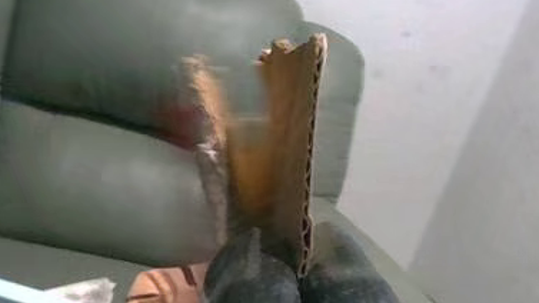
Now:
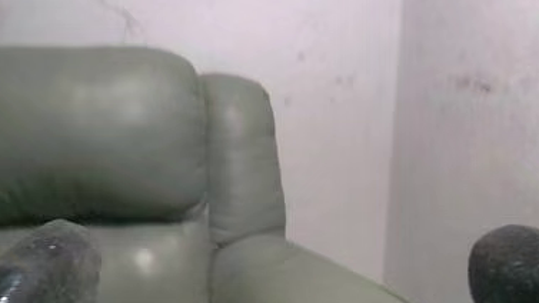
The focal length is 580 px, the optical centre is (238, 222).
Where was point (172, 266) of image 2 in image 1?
hidden
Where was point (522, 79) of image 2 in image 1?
out of view
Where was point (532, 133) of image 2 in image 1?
out of view
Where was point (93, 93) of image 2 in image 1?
[202, 12]
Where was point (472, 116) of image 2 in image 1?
out of view
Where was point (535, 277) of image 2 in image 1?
on the gripper
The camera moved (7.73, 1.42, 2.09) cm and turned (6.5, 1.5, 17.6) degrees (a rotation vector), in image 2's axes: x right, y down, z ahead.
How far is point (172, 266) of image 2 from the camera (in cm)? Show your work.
Same point in image 1: hidden, so can't triangulate
Depth ≈ 104.1 cm
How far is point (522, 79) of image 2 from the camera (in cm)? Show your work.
Same point in image 1: out of view, so can't triangulate
Depth ≈ 97.3 cm
